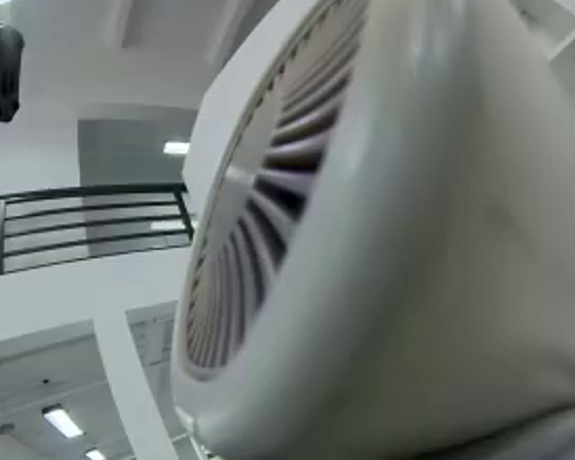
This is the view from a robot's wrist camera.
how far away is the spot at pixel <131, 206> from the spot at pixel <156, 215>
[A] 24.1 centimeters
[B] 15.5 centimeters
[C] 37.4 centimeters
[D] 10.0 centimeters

[A] 24.1 centimeters

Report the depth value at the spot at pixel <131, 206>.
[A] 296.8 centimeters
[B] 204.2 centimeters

[A] 296.8 centimeters

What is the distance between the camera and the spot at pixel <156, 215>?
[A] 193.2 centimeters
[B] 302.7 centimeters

[B] 302.7 centimeters

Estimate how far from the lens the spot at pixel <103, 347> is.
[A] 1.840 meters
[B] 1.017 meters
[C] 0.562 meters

[A] 1.840 meters

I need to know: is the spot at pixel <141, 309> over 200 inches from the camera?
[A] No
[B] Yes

[A] No

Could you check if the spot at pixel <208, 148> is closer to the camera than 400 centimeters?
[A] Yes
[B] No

[A] Yes

